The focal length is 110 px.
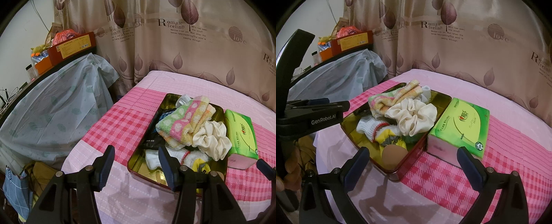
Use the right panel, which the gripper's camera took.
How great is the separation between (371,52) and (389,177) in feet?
2.970

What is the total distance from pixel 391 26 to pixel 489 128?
2.290 ft

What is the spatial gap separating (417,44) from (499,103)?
52.1 cm

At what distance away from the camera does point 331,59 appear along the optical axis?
0.493 meters

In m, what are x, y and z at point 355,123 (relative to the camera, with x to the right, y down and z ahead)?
(-0.145, 0.018, 0.239)

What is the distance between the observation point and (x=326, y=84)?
533 mm

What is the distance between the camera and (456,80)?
463 mm

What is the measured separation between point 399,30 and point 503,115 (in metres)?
0.604

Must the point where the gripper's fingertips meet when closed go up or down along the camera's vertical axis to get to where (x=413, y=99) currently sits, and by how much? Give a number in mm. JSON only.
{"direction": "up", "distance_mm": 68}

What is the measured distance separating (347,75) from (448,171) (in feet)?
2.735

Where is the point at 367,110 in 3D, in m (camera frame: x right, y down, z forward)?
(-0.109, -0.014, 0.233)

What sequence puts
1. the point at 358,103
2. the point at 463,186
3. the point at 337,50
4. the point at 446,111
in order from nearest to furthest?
1. the point at 463,186
2. the point at 446,111
3. the point at 358,103
4. the point at 337,50

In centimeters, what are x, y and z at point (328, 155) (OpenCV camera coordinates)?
(-20.7, 9.5, 18.4)

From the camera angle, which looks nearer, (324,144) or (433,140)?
(433,140)

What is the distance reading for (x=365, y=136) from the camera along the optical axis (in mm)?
228

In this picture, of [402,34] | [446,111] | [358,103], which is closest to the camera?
[446,111]

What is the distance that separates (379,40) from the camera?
2.110ft

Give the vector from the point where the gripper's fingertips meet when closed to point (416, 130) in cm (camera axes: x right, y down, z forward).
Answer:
(0.3, -1.4, 3.6)

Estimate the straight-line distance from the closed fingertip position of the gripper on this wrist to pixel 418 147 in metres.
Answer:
0.035

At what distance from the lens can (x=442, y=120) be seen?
180 mm

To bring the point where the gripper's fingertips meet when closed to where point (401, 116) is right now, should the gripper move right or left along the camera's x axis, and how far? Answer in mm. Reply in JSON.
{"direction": "left", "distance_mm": 22}

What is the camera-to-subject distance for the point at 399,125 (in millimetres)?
175

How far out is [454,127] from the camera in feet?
0.532

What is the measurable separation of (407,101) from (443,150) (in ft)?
0.351

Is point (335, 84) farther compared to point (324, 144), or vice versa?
point (335, 84)

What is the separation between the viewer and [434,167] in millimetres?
176

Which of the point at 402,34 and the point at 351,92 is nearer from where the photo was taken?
the point at 402,34
